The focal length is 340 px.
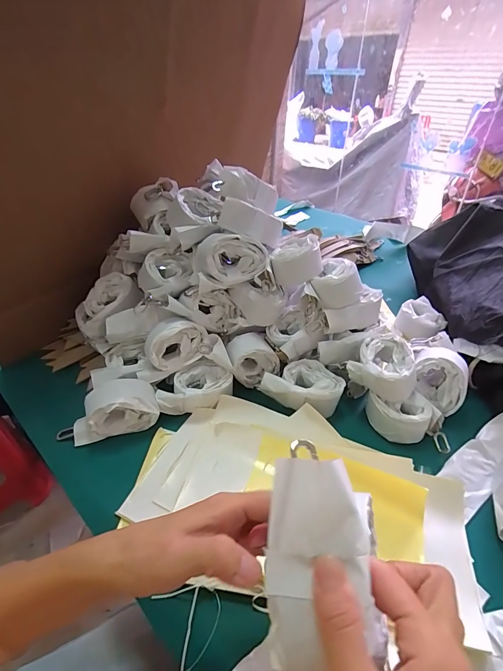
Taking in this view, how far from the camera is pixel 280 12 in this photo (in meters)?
0.67

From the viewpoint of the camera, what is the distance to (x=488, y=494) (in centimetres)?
43.3

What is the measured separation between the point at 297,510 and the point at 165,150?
1.08m

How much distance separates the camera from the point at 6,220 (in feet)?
1.47

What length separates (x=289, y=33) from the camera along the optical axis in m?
0.75

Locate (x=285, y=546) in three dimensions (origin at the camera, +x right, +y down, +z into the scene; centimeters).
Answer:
(1.8, 11.2, 18.3)

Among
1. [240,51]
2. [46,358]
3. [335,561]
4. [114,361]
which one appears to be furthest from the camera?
[240,51]

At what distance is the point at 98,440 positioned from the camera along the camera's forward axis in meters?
0.48

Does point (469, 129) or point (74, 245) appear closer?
point (74, 245)

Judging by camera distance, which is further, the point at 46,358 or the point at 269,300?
the point at 46,358

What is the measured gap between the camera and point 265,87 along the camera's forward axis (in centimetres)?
85.6

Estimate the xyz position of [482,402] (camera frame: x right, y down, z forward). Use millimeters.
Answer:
(368, 107, 546)

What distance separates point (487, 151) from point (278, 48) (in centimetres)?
217.2

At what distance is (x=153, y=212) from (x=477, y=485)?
61.3cm

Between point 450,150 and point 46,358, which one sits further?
point 450,150

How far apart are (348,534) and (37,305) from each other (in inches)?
23.91

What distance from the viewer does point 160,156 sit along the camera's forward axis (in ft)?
3.47

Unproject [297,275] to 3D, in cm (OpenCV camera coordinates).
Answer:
(7.0, -9.1, 52.6)

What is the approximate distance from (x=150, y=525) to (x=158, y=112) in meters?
0.90

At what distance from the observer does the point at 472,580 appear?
34.8 centimetres

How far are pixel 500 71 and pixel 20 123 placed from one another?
2635 millimetres

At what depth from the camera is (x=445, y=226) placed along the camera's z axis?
812 millimetres

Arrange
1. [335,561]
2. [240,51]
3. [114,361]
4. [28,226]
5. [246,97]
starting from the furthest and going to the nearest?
[246,97] → [240,51] → [114,361] → [28,226] → [335,561]
